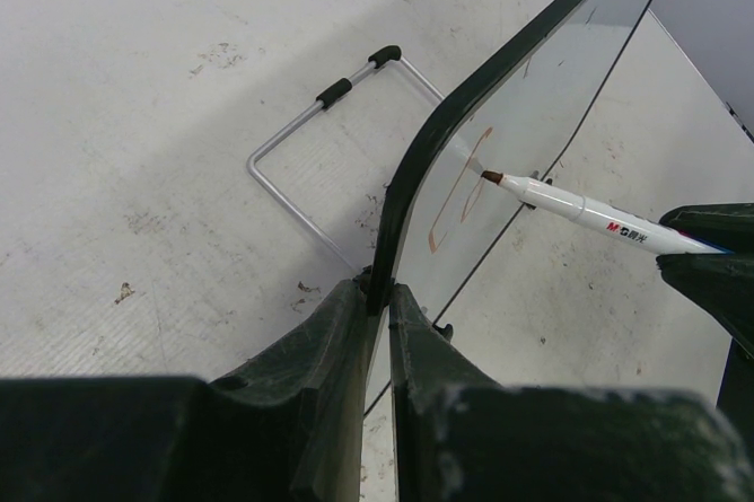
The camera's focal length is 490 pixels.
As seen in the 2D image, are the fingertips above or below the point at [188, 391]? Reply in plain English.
In the 2D image, the fingertips are above the point at [188, 391].
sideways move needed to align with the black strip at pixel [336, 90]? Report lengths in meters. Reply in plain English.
Taken left-right from the claw, the black strip at pixel [336, 90] is located 0.036 meters left.
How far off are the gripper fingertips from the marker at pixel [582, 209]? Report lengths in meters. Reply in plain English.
The Euclidean distance from the gripper fingertips to the marker at pixel [582, 209] is 0.074 meters.
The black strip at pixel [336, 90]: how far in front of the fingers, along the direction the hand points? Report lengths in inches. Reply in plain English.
The fingertips would draw level with the black strip at pixel [336, 90] after a forward move of 8.3 inches.
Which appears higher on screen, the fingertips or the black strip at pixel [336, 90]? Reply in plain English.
The black strip at pixel [336, 90] is higher in the photo.
